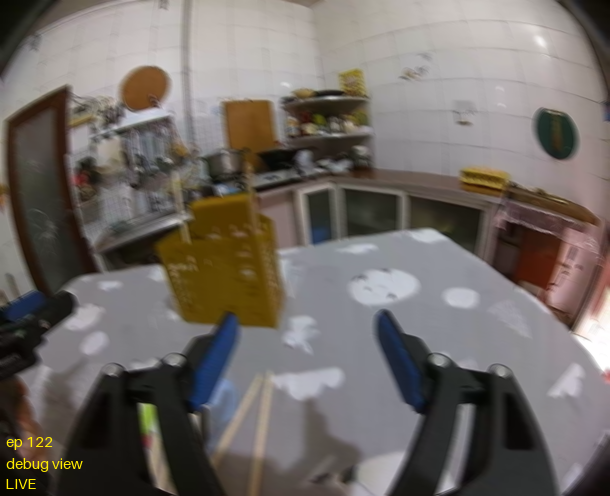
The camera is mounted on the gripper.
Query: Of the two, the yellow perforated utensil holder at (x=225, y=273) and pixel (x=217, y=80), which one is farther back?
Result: pixel (x=217, y=80)
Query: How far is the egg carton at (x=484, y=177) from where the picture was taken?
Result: about 101.2 centimeters
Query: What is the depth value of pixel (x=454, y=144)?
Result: about 129.3 centimeters
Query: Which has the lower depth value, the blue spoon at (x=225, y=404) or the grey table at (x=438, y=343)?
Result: the blue spoon
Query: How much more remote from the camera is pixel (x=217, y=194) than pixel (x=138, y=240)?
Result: about 20.8 centimeters
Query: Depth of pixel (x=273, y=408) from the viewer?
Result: about 18.9 centimeters
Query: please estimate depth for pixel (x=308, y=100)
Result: about 161.6 centimeters
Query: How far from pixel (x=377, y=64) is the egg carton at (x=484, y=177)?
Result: about 127.8 centimeters
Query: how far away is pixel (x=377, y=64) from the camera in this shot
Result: about 143.8 centimeters
